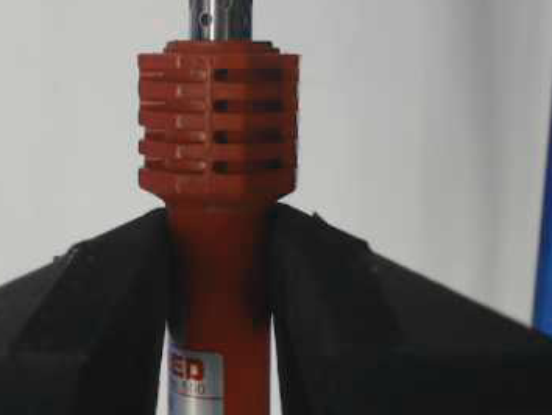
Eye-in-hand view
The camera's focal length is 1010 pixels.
Operator: The spot at (272, 138) or the spot at (468, 247): which one is farther away from the camera?
Robot: Of the spot at (272, 138) and the spot at (468, 247), the one sitting further away is the spot at (468, 247).
